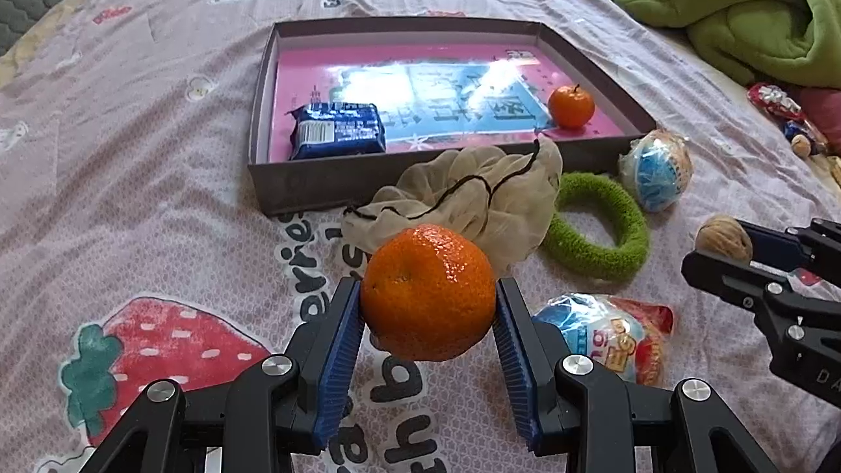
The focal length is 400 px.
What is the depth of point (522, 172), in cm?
17.9
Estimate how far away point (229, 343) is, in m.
0.154
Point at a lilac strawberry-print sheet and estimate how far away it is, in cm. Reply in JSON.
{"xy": [97, 244], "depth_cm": 17.8}
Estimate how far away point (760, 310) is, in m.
0.118
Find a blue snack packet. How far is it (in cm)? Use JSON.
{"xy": [324, 127], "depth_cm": 24.3}
